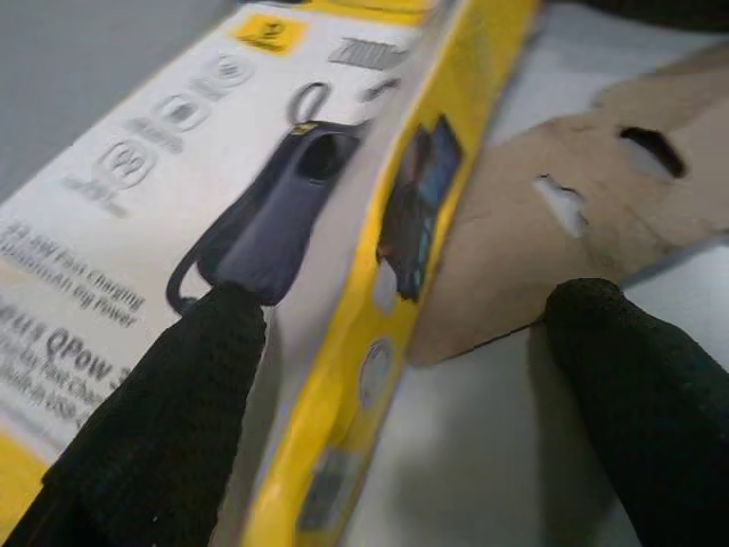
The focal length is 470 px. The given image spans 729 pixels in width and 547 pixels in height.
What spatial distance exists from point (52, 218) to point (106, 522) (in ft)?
0.30

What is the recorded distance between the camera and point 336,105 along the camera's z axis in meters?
0.13

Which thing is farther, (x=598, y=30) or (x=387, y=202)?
(x=598, y=30)

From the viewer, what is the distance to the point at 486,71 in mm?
123

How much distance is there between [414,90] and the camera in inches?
4.00

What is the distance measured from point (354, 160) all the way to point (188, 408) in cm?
6.5

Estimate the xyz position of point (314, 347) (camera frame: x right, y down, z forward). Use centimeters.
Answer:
(-0.9, 1.2, 7.9)

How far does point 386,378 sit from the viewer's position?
0.302 ft

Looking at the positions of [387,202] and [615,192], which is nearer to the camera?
[387,202]

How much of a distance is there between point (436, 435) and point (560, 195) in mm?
70

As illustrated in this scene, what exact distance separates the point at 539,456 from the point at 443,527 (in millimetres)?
24

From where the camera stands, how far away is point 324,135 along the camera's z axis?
120 mm

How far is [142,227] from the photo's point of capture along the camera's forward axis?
0.12 metres

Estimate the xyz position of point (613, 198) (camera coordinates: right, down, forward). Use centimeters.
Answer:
(6.2, -1.9, 11.7)

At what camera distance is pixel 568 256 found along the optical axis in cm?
11.2

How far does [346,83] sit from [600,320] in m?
0.09

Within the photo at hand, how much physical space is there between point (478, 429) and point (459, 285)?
3.5 cm

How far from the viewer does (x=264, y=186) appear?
0.381ft

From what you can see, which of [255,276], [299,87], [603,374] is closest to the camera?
[603,374]

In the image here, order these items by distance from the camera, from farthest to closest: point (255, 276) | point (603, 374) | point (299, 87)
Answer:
point (299, 87) → point (255, 276) → point (603, 374)

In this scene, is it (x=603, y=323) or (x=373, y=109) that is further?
(x=373, y=109)

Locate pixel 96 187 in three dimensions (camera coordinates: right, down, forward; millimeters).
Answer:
(-71, -23, 121)

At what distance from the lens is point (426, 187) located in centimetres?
10.2
